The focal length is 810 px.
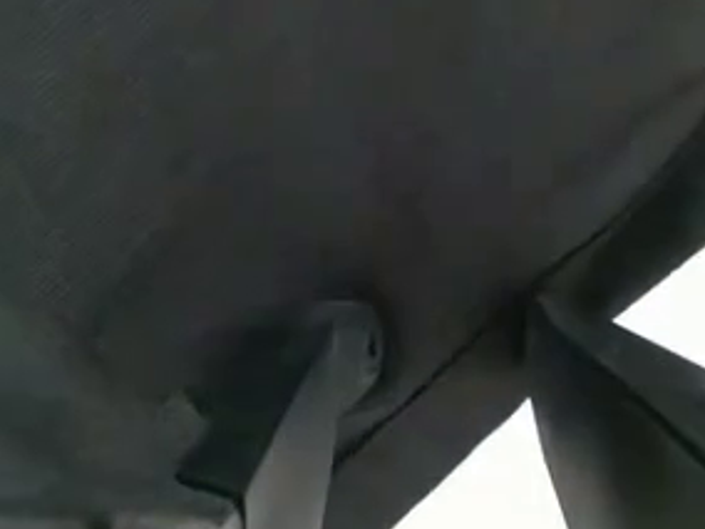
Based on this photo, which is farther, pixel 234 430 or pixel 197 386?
pixel 197 386

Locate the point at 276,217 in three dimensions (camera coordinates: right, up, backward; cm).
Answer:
(-1.1, 0.7, -11.4)

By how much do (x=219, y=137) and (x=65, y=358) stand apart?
4.0 centimetres

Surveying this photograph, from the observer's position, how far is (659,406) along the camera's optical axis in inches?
2.89

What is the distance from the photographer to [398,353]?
0.391ft

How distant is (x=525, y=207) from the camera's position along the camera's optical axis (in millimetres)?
114

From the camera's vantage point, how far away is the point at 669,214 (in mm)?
113

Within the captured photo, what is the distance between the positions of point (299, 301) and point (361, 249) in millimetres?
12

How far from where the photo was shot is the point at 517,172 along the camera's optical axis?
11.2cm

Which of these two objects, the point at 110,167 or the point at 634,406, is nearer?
the point at 634,406

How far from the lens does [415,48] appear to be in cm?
10.7

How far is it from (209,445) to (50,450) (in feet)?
0.21

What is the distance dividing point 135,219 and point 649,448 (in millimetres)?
73

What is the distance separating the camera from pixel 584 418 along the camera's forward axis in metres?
0.09

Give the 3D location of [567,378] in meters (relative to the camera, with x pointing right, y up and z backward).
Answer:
(0.024, -0.013, -0.091)

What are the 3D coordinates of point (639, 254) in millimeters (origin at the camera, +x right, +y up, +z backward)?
(40, 1, -113)

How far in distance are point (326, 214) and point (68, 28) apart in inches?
1.68

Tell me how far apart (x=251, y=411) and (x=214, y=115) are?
0.164 ft

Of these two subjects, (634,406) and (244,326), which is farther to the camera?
(244,326)

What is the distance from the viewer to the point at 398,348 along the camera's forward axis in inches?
4.69

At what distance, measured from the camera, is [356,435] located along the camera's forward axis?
0.12m
